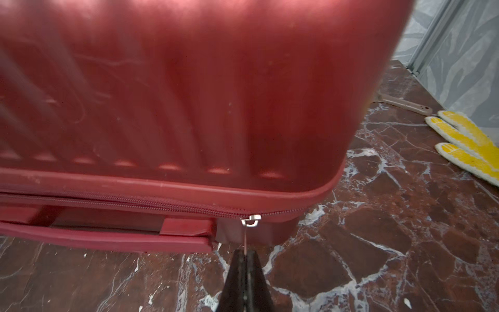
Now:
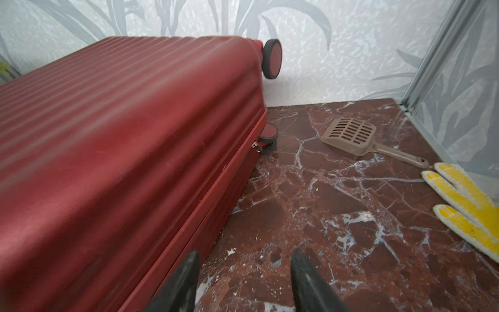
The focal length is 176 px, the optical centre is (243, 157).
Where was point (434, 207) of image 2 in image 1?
[436, 145]
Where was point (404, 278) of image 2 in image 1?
[405, 200]
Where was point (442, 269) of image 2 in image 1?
[442, 193]
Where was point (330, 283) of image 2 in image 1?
[333, 203]
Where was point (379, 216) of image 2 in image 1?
[382, 152]
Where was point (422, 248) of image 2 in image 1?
[424, 177]
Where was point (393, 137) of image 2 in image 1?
[398, 91]
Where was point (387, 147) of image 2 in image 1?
[392, 98]
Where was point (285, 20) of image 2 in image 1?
out of view
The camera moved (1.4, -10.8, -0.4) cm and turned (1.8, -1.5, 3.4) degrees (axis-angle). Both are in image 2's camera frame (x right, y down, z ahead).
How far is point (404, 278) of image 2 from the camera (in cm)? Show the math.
In image 1: (405, 200)
Lens distortion: small, but non-square pixels can throw off triangulation
Depth ≈ 24.4 cm
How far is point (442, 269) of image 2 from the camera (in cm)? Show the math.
In image 1: (442, 193)
Lens distortion: small, but non-square pixels can throw off triangulation
Depth ≈ 24.4 cm
